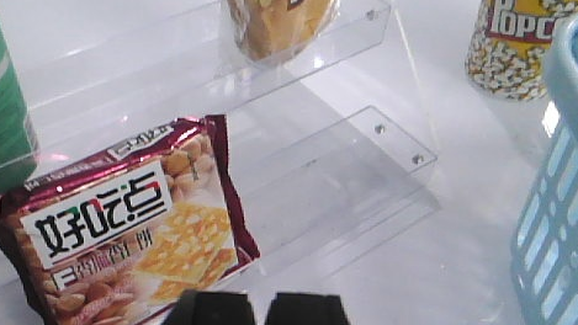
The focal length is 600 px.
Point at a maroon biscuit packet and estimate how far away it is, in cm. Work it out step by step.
Position in the image: (109, 235)
Opposite edges: (23, 286), (229, 177)
Size in the image = √((229 − 23)² + (286 − 177)²) = 233 px
True size ≈ 13.3 cm
Depth = focal length × true size / size in the image = 600 × 13.3 / 233 = 34.2 cm
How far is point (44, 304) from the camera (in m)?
0.341
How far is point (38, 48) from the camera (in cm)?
60.4
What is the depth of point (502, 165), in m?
0.518
